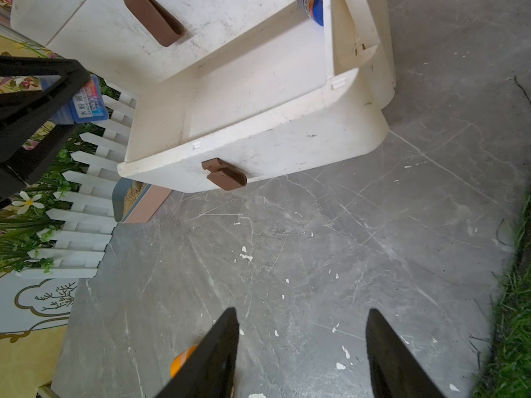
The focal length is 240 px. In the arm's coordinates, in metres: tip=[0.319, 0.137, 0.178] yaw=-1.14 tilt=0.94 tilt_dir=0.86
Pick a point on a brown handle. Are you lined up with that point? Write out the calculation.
Brown handle: at (162, 25)
Where the gripper would land if lowered straight down: (383, 297)
Error right in the image ≈ -0.118 m
Error up in the image ≈ 0.196 m
Image right, in the arm's axes = (cos(yaw), sin(yaw)) = (cos(-1.14), sin(-1.14)) = (0.418, -0.909)
Image up, in the arm's axes = (-sin(yaw), cos(yaw)) = (0.909, 0.418)
Move = error right * image right + error up * image up = -0.118 * (0.418, -0.909) + 0.196 * (0.909, 0.418) = (0.129, 0.189) m
New position = tip + move = (0.319, 0.137) + (0.129, 0.189) = (0.448, 0.326) m
Length of the move = sqrt(0.129^2 + 0.189^2) = 0.229 m
Lined up (within 0.02 m)? 0.229 >= 0.02, so no
